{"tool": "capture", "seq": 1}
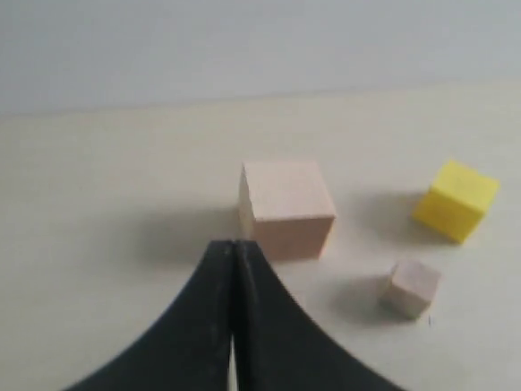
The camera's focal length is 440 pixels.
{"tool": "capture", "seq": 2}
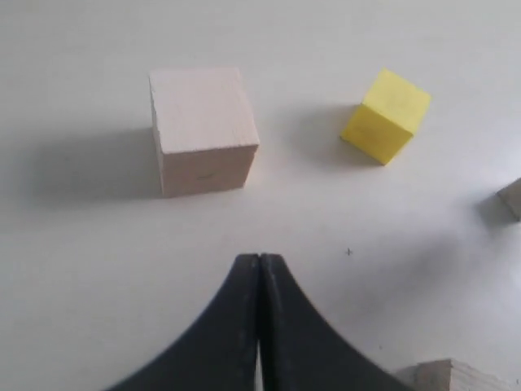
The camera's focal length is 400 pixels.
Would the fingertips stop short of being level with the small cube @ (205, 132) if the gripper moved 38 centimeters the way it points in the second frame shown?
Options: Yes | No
No
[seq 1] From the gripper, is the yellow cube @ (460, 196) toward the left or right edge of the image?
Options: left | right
right
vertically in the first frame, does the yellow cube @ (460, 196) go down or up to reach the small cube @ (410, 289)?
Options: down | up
down
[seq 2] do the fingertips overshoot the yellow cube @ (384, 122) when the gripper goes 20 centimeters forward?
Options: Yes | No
No
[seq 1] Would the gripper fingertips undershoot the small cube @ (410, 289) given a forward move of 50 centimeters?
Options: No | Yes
No
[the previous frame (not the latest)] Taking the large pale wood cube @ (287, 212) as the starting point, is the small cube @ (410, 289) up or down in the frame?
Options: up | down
down
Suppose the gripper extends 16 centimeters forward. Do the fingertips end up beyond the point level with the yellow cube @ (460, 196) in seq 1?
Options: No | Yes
No
